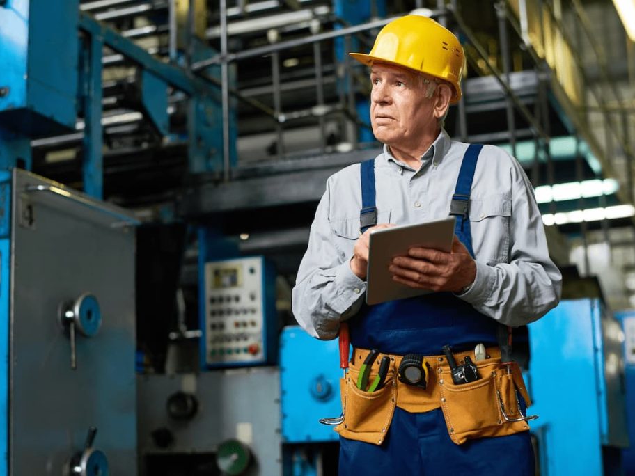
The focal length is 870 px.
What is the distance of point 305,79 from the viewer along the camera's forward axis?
249 inches

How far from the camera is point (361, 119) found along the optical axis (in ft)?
20.6

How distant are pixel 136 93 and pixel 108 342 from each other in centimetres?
150

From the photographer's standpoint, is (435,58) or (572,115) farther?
(572,115)

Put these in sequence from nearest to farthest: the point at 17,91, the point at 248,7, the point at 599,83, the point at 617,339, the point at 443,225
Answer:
1. the point at 443,225
2. the point at 17,91
3. the point at 617,339
4. the point at 248,7
5. the point at 599,83

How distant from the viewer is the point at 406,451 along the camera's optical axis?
2.00 metres

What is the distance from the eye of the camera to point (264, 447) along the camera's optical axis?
442cm

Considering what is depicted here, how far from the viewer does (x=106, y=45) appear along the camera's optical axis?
15.0 ft

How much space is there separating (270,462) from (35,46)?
2.27m

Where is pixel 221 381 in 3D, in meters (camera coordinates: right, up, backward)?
(-0.51, -0.76, -4.60)

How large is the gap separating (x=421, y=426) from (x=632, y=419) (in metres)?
4.17

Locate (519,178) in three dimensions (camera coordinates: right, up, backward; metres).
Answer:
(0.49, 0.14, -2.12)

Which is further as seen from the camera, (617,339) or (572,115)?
(572,115)

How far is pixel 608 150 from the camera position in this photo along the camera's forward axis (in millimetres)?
7845

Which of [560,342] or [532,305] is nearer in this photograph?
[532,305]

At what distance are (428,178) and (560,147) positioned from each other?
5349 mm

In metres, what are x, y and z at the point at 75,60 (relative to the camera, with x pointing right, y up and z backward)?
(-1.13, 0.83, -4.06)

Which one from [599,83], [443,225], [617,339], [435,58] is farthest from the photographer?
[599,83]

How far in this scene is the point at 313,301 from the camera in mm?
2074

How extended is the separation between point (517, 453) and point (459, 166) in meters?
0.70

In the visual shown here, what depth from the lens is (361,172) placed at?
220 centimetres

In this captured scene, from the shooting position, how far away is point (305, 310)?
6.93 ft

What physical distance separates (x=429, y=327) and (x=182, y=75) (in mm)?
3592
